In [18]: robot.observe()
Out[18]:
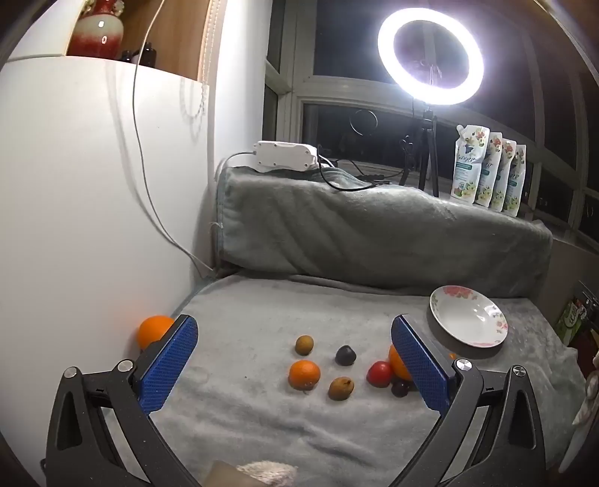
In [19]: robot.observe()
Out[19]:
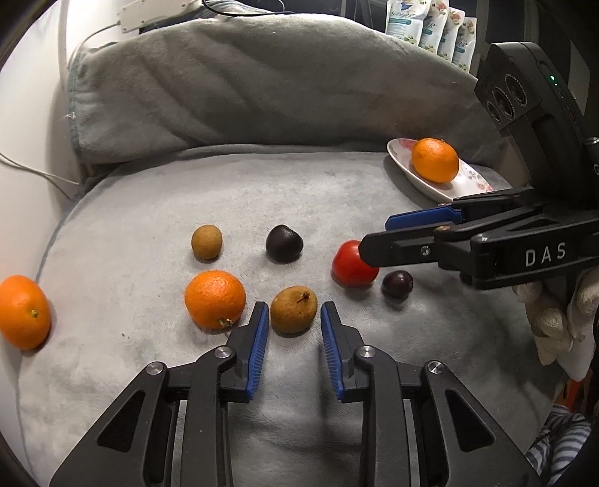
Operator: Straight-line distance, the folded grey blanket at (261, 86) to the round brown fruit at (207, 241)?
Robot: Around 19.6 centimetres.
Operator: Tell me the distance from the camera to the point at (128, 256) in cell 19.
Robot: Around 16.1 centimetres.
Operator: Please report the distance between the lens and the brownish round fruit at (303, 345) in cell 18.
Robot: Around 29.4 centimetres.
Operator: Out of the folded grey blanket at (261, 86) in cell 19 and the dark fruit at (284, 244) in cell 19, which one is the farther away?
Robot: The folded grey blanket.
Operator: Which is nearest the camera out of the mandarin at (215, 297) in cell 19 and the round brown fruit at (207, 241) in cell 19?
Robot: The mandarin.
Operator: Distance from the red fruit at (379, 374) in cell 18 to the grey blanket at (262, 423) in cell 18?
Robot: Around 15.1 centimetres.
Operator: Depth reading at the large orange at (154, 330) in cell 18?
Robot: Around 24.2 centimetres.
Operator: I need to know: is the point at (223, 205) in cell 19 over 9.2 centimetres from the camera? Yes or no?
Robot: Yes.
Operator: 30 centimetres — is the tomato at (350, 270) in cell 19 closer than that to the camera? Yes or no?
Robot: Yes.
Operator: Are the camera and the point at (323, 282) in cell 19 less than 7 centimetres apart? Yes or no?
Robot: No.
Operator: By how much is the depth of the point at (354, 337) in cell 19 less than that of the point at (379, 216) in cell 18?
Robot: 28.3 centimetres.
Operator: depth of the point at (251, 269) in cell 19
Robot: Around 16.6 centimetres.
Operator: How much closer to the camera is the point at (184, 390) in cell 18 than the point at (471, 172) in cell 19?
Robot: 6.2 centimetres.
